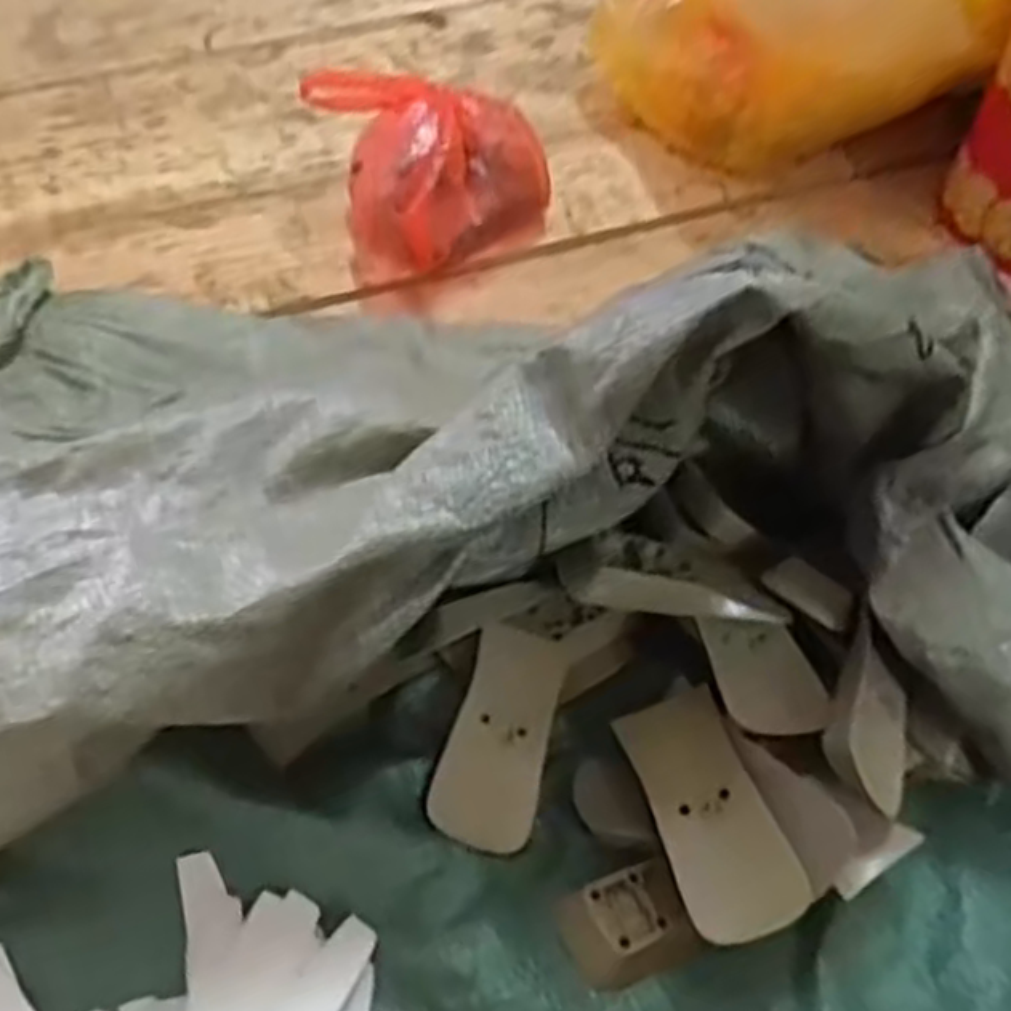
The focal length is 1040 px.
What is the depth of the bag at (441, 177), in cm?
72.8
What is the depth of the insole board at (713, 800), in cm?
43.9
